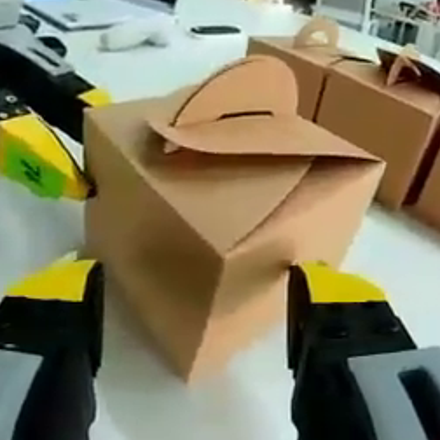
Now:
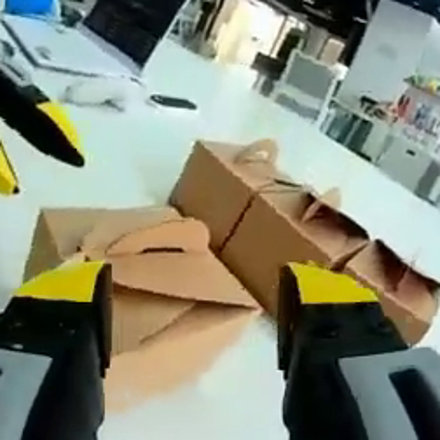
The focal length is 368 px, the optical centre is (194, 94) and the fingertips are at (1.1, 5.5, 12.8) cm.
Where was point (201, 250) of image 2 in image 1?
[293, 115]
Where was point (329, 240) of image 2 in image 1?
[422, 99]
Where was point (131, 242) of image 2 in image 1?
[198, 102]
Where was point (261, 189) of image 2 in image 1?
[332, 64]
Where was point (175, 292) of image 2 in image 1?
[286, 151]
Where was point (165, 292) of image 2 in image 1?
[273, 152]
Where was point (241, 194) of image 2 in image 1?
[314, 74]
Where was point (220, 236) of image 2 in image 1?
[307, 111]
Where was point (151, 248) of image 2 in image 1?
[230, 114]
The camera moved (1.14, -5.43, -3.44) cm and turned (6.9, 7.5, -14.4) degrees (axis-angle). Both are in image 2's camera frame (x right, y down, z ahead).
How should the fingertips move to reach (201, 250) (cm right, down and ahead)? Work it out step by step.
In image 1: (293, 115)
Lens distortion: too large to triangulate
Estimated depth: about 19.4 cm
Right of the camera: about 0.4 cm
Down from the camera: about 8.8 cm
From the fingertips = (right, down, depth) - fingertips = (0.4, 8.8, 19.4) - (1.1, 5.5, 12.8) = (-0.7, 3.3, 6.6) cm
If I closed now, would that point be between the fingertips? no
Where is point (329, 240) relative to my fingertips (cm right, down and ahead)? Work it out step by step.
In image 1: (422, 99)
Lens distortion: too large to triangulate
Estimated depth: about 28.5 cm
Right of the camera: about 11.7 cm
Down from the camera: about 12.6 cm
From the fingertips = (right, down, depth) - fingertips = (11.7, 12.6, 28.5) - (1.1, 5.5, 12.8) = (10.6, 7.1, 15.7) cm
If I closed now, would that point be between the fingertips? no
